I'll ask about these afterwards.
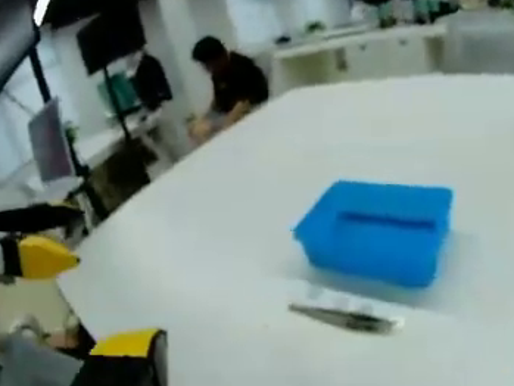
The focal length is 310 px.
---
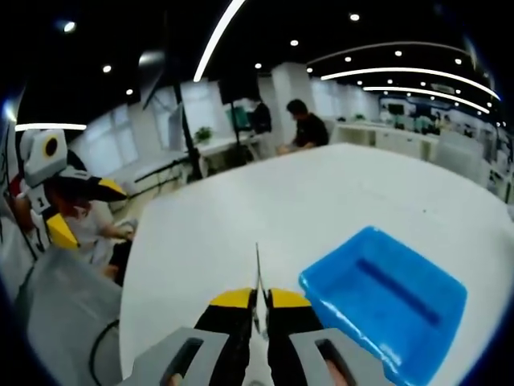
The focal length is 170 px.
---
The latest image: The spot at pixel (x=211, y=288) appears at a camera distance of 21.0 cm.
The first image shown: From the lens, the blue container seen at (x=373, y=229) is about 38.6 cm away.
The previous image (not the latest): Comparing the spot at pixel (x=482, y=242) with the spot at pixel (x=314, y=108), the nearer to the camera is the spot at pixel (x=482, y=242).
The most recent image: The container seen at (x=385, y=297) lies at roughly 13.9 cm from the camera.
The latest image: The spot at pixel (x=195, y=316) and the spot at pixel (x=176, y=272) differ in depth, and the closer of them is the spot at pixel (x=195, y=316).
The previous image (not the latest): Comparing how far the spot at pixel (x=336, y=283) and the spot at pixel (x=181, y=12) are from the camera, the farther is the spot at pixel (x=181, y=12).
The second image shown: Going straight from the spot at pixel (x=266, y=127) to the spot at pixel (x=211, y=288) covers 248.4 cm.
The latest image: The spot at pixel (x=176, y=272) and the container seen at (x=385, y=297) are 30.5 cm apart.
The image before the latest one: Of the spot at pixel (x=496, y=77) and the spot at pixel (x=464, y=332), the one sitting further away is the spot at pixel (x=496, y=77).
